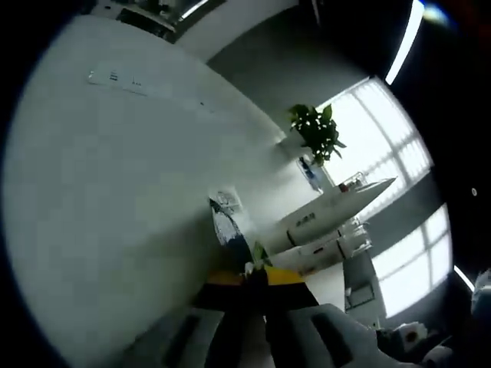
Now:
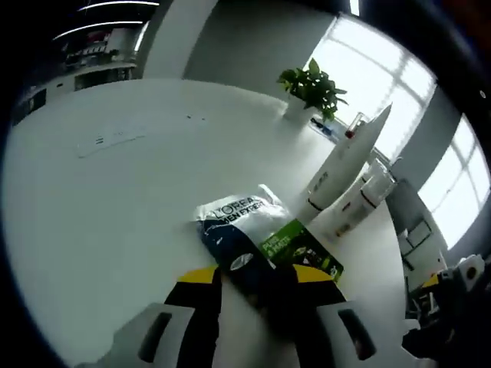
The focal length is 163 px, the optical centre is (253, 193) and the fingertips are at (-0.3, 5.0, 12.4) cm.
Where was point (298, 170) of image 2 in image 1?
[272, 200]
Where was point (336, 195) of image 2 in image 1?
[313, 237]
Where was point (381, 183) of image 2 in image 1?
[358, 241]
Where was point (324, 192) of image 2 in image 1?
[305, 230]
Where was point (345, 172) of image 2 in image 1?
[331, 220]
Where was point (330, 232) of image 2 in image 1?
[294, 269]
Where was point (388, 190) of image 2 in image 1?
[361, 248]
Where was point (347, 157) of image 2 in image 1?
[337, 207]
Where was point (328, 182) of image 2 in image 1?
[313, 223]
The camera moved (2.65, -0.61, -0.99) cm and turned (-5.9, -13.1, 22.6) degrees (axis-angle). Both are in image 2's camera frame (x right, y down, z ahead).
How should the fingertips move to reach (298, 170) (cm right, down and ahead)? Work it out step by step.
Same point in image 1: (272, 200)
Lens distortion: too large to triangulate
Estimated depth ≈ 32.1 cm
Right of the camera ≈ 9.3 cm
Down from the camera ≈ -4.6 cm
Offset = (right, down, depth) − fingertips = (9.3, -4.6, 32.1) − (-0.3, 5.0, 12.4) = (9.6, -9.6, 19.7) cm
Between the fingers? no
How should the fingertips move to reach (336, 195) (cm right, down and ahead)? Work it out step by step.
Same point in image 1: (313, 237)
Lens distortion: small
With the camera's turn undone = (313, 237) rotated by (5.9, 13.1, -22.6) degrees = (369, 187)
Shift in x = 369 − 336 = 33 px
Pixels from centre = 369 − 253 = 116 px
Depth = (focal length × move right − pixels from centre × move ahead) / shift = (163 × 2.65 − 116 × (-0.99)) / 33 = (431.95 − (-114.84)) / 33 = 546.79 / 33 = 16.6 cm
Right of the camera ≈ 9.4 cm
Down from the camera ≈ 0.2 cm
Offset = (right, down, depth) − fingertips = (9.4, 0.2, 16.6) − (-0.3, 5.0, 12.4) = (9.7, -4.8, 4.2) cm
Between the fingers? no
